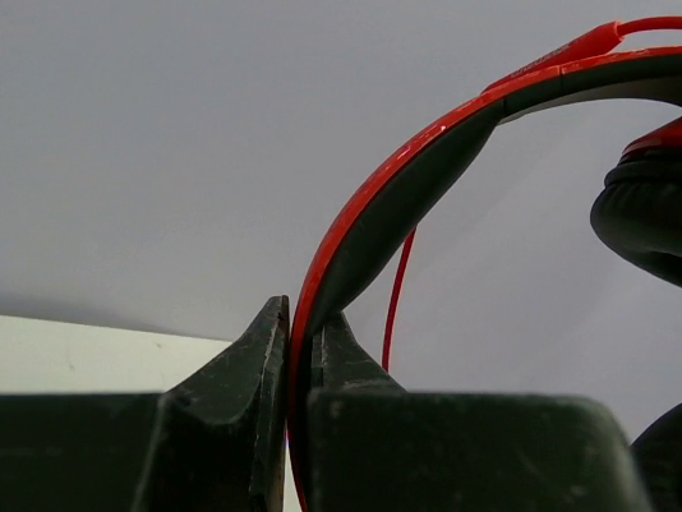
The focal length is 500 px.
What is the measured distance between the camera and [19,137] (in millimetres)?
448

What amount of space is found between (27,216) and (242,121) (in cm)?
24.7

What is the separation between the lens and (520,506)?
0.098ft

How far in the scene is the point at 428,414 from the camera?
0.033 metres

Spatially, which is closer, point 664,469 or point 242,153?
point 664,469

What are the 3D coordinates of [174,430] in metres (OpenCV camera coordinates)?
(-0.014, 0.015, 0.042)

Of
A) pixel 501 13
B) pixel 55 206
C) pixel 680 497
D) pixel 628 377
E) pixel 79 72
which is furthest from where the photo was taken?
pixel 628 377

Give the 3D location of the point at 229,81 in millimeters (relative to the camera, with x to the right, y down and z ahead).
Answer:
(-112, -175, 495)

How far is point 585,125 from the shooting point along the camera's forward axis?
789 mm

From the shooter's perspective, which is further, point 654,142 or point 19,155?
point 19,155

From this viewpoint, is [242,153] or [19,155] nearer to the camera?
[19,155]

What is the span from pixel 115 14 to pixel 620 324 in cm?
70.8

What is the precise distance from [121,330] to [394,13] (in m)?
0.538

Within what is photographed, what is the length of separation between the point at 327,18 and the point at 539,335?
54.7 cm

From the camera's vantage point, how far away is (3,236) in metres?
0.517

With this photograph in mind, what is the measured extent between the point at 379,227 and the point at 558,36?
25.07 inches

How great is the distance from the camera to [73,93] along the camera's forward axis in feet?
1.443

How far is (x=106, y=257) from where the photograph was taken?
59.6 centimetres

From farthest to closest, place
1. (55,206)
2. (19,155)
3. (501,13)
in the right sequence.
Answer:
(501,13) > (55,206) > (19,155)

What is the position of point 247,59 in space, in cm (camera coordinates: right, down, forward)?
(-9.2, -19.3, 48.6)

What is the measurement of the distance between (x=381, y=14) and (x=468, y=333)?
0.527 meters

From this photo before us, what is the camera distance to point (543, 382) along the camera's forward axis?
748 mm

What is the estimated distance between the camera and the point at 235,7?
0.445 metres
